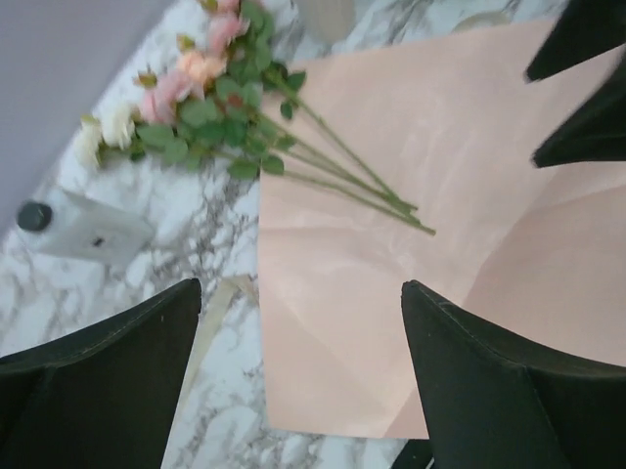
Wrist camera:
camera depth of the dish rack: No dish rack in this image.
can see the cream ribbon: 1.
